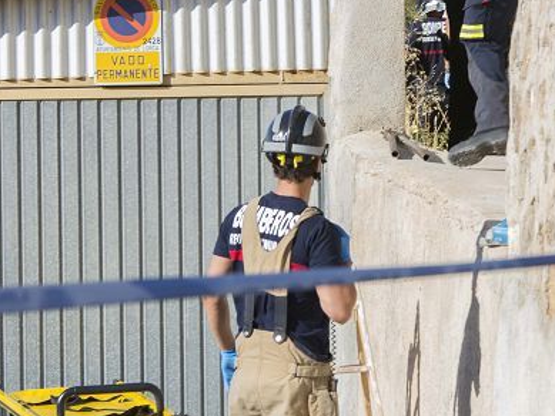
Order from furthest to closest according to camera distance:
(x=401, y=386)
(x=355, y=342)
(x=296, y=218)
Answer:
(x=355, y=342)
(x=401, y=386)
(x=296, y=218)

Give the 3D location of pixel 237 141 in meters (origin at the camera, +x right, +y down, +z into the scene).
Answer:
(-0.28, -0.47, 27.00)

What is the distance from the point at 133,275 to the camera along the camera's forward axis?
27.2m

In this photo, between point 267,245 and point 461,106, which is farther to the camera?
point 461,106

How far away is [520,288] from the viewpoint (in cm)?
1483

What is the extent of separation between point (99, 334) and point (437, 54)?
10.3 ft

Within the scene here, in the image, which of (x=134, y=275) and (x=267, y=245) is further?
(x=134, y=275)

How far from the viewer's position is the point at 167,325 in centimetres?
2704

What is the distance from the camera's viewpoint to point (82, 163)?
1068 inches

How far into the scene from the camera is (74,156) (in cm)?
2714

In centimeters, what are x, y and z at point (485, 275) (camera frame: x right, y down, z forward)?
(86, 28, 1574)

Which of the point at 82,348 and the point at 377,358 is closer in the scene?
the point at 377,358

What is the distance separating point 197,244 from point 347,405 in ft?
8.01

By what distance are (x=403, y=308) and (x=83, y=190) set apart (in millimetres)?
6884

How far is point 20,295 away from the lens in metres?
5.77

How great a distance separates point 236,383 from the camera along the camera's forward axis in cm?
1808

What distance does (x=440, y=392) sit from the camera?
1817 centimetres

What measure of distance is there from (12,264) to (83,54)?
5.19 ft

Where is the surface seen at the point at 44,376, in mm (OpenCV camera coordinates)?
(-1655, 1203, 27262)

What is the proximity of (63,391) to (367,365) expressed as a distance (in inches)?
79.6

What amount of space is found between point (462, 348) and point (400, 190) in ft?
11.7

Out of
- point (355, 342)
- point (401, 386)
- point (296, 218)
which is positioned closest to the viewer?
point (296, 218)

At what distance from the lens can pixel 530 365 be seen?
14.5 metres
